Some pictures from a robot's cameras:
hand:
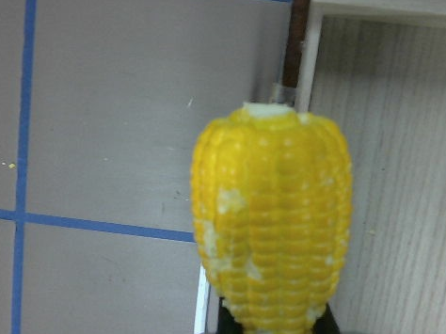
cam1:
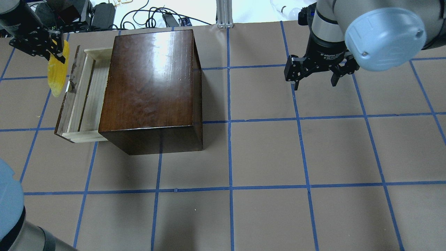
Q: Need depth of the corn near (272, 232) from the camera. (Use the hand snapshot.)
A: 119 mm
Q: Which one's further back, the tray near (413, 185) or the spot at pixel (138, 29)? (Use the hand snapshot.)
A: The spot at pixel (138, 29)
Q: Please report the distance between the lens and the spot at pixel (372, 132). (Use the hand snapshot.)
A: 320 mm
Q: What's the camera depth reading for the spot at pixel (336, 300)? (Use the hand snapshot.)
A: 350 mm
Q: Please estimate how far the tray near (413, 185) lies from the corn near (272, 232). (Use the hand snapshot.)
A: 237 mm
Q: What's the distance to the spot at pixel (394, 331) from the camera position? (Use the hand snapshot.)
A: 344 mm
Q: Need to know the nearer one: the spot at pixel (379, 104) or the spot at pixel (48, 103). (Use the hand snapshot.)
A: The spot at pixel (379, 104)
